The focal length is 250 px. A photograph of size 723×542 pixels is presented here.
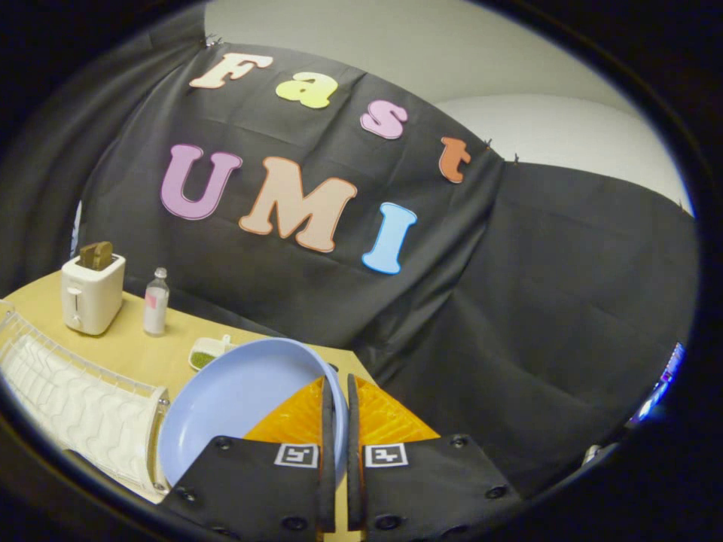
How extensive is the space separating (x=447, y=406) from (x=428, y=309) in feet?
1.662

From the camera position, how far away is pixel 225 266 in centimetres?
79.5

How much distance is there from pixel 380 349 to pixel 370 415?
999 millimetres

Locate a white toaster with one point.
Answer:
(92, 295)

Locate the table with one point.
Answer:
(135,354)

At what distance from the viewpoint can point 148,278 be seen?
0.685 metres

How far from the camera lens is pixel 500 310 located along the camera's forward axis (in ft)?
2.859

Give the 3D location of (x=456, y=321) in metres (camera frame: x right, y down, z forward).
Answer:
(0.419, 0.247, 1.011)

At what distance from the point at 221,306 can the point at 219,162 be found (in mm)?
624

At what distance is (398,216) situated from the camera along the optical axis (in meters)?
0.981

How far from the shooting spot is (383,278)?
100.7 cm

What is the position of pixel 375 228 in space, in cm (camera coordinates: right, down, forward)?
(5.6, -19.3, 96.2)

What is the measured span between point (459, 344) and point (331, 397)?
0.977m

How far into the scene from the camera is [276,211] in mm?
823

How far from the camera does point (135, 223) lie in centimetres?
62.6

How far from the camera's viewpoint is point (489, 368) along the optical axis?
78.3 centimetres

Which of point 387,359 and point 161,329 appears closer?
point 161,329

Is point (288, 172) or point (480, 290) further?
point (480, 290)

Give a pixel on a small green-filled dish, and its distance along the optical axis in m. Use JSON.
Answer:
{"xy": [208, 352], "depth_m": 0.509}

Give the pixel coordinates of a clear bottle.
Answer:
(156,302)

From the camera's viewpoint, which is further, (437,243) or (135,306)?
(437,243)
